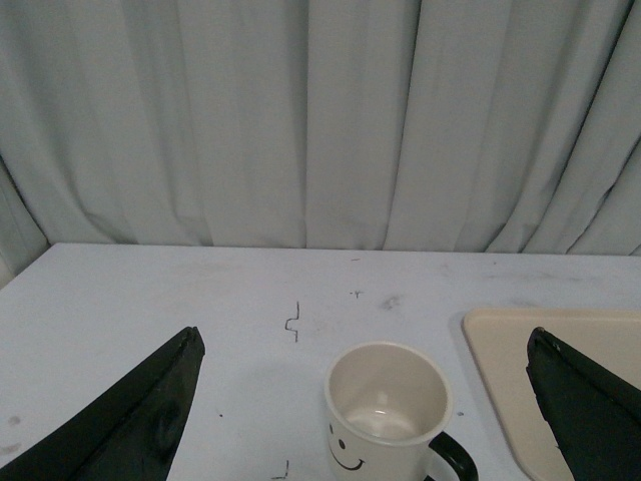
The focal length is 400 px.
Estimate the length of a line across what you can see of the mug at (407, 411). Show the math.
Physical size ≈ 8.7 cm
Edge pixels: (329, 411), (451, 411)
Size in pixels = 451 - 329 = 122 px
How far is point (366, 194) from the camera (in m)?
0.551
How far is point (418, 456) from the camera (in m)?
0.273
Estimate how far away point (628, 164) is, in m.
0.519
